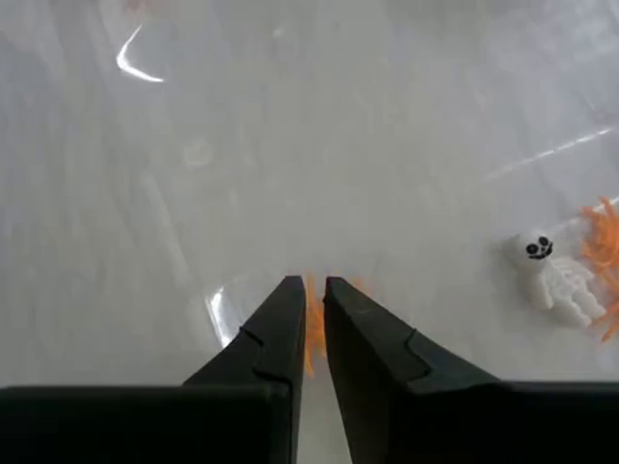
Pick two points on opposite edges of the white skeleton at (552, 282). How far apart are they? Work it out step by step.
Actual size ~ 1.9 cm
Edge pixels: (534, 305), (572, 259)
Apparent size = sqrt((572 - 534)**2 + (305 - 259)**2) = 60 px
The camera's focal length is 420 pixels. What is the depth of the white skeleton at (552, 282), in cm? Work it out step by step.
Depth = focal length * actual size / apparent size = 420 * 1.9 / 60 = 13.3 cm
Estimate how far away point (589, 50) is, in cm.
16.5
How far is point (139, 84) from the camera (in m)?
0.166
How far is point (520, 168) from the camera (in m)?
0.154
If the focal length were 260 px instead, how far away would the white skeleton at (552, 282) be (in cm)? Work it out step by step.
Depth = focal length * actual size / apparent size = 260 * 1.9 / 60 = 8.2 cm
